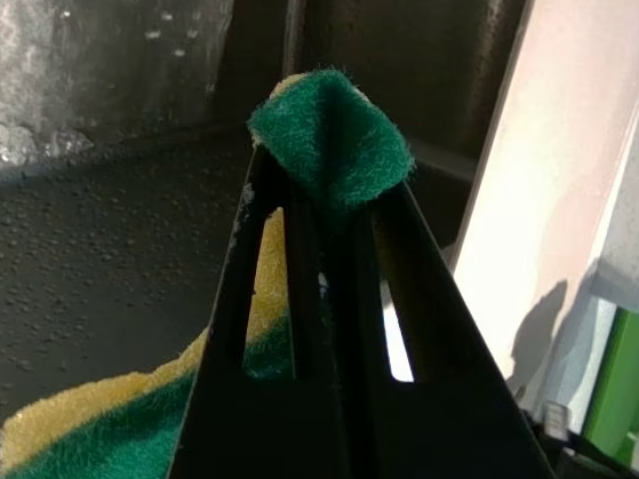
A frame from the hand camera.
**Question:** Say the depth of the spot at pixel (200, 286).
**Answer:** approx. 36.2 cm

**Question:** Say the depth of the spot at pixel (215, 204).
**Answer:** approx. 43.1 cm

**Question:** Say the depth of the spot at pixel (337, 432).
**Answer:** approx. 8.1 cm

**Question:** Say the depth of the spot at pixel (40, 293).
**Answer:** approx. 33.2 cm

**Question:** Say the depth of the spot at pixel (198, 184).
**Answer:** approx. 44.5 cm

